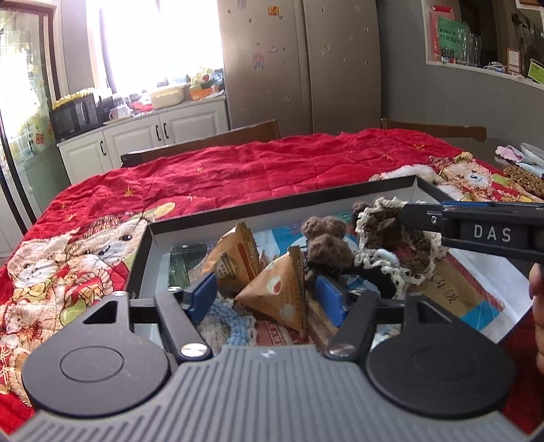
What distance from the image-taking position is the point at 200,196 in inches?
14.34

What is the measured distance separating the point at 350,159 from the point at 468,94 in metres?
0.910

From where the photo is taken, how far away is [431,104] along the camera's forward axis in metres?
1.009

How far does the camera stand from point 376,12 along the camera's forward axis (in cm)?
102.5

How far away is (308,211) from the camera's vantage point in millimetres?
265

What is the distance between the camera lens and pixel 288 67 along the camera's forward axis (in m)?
1.165

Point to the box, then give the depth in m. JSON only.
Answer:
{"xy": [282, 204], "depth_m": 0.258}

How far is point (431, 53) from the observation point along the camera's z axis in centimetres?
86.7

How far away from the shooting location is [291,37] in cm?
107.7

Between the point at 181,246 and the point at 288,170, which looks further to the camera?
the point at 288,170

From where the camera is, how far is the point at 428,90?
0.991 m

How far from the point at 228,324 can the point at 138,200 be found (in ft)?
0.960

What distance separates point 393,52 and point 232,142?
1.214 meters

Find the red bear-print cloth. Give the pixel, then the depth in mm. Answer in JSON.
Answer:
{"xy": [238, 170], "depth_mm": 409}

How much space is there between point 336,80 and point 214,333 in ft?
4.665

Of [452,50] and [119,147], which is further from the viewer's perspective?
[119,147]

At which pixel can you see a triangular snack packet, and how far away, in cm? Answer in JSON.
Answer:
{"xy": [279, 292], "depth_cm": 15.6}

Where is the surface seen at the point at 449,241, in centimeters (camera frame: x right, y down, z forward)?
(10.6, 1.5, 12.1)

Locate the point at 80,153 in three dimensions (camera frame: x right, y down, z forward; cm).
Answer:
(-141.2, -46.8, 146.6)

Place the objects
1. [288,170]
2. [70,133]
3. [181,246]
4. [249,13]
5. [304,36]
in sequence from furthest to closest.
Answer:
[70,133]
[304,36]
[249,13]
[288,170]
[181,246]
